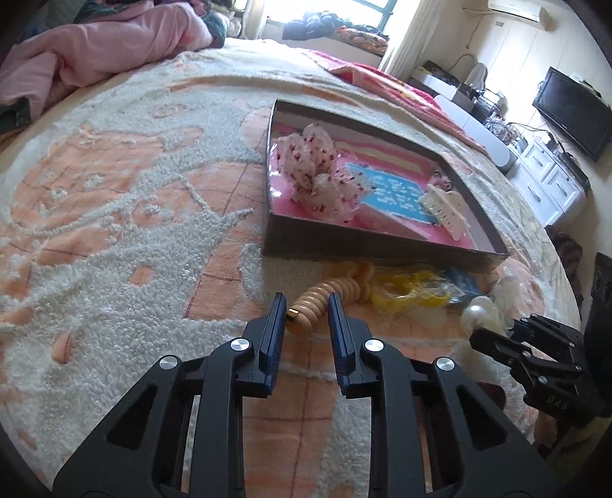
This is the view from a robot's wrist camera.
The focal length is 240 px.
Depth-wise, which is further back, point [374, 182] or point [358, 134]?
point [358, 134]
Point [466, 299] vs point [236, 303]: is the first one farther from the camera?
yes
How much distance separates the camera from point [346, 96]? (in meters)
0.509
